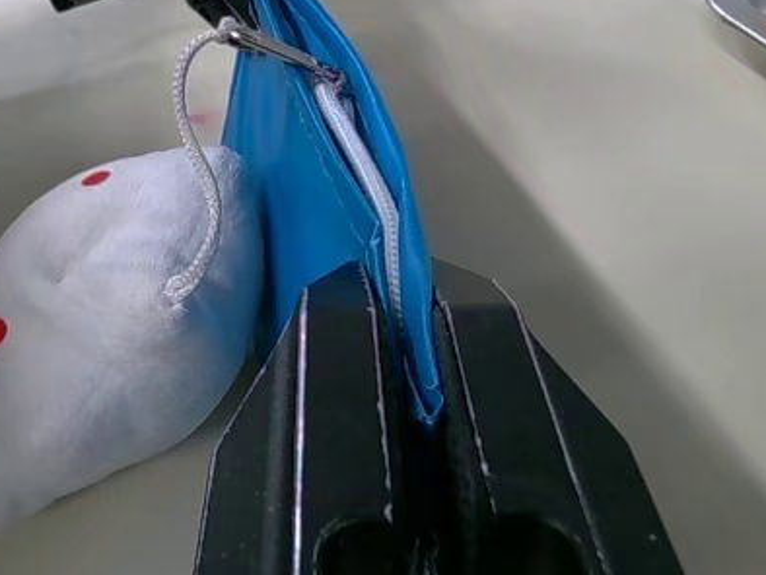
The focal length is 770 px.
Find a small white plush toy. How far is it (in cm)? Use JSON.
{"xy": [105, 325], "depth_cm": 14.8}
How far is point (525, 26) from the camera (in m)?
0.288
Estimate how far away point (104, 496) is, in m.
0.156
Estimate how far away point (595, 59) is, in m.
0.265
